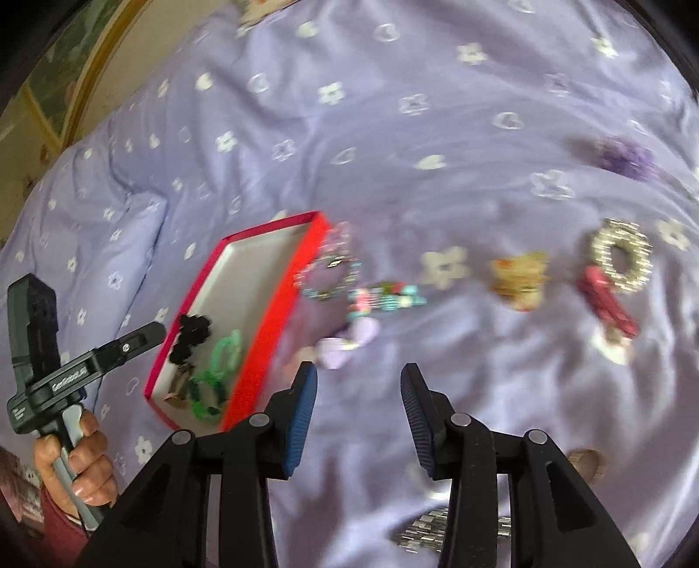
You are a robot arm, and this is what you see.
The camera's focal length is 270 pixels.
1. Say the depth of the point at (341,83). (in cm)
34.4 centimetres
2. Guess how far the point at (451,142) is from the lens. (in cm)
28.3 centimetres
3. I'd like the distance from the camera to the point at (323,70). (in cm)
33.2 centimetres
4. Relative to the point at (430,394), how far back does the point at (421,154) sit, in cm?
20.3 centimetres
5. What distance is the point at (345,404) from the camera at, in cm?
17.8 centimetres
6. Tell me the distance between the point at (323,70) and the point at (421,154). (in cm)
25.3 centimetres
